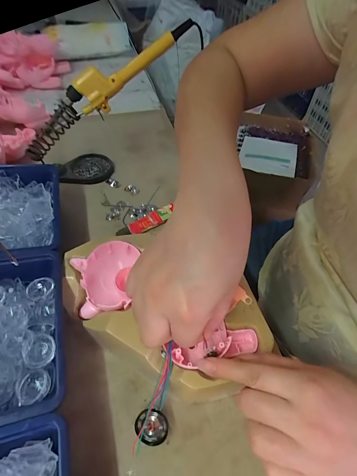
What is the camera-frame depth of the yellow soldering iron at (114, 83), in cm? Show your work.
Opposite edges: (79, 115), (190, 18)
Real size parallel to the image plane ≈ 18.2 cm
Apparent size = √((190 - 79)² + (115 - 18)²) = 147 px
Focal length ≈ 270 px
Depth = focal length · real size / apparent size = 270 · 18.2 / 147 = 33.4 cm
